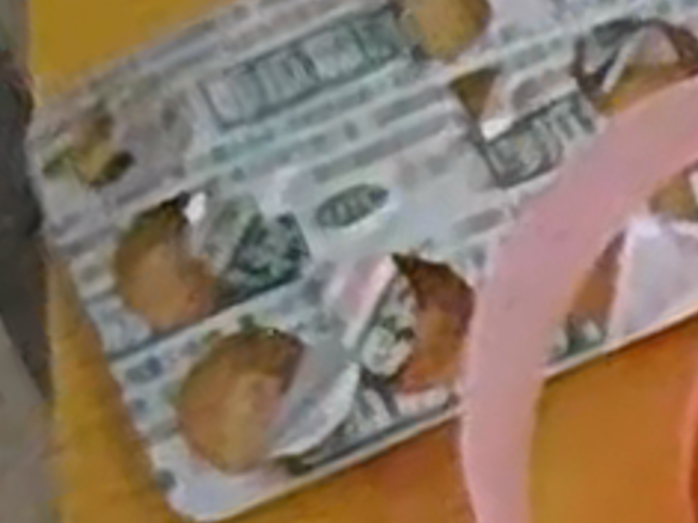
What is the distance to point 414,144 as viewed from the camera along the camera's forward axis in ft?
0.813

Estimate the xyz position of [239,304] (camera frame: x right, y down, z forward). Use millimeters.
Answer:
(-11, 4, 240)

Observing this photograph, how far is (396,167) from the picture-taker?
247 millimetres

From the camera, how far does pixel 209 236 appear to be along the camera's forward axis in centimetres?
24.5

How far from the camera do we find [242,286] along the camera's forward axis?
9.46 inches

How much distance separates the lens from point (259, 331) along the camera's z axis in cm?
23.8

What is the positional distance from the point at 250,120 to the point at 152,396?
0.033 meters

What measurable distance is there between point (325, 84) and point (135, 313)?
3.2cm

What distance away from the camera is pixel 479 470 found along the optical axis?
212 mm

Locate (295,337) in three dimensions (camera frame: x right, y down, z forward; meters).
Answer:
(-0.005, 0.008, 0.237)

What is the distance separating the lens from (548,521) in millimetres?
232

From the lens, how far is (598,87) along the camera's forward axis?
24.8cm

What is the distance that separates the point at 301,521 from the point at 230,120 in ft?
0.142

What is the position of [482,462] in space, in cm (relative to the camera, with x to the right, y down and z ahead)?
(1.2, 1.8, 21.4)

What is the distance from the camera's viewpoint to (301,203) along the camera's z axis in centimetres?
24.5
